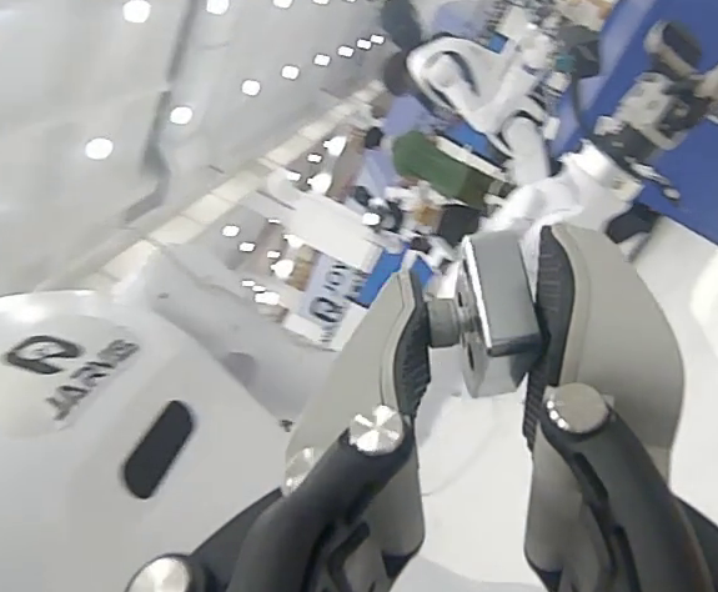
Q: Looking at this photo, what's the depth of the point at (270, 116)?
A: around 7.00 metres
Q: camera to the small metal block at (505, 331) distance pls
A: around 0.11 metres
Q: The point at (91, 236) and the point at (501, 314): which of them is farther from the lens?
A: the point at (91, 236)
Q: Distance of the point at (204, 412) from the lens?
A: around 0.39 metres
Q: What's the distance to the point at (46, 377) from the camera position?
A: around 0.33 metres
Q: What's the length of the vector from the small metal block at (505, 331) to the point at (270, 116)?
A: around 7.26 metres
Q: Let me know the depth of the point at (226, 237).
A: around 6.45 metres
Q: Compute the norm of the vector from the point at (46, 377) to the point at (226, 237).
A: around 6.25 metres
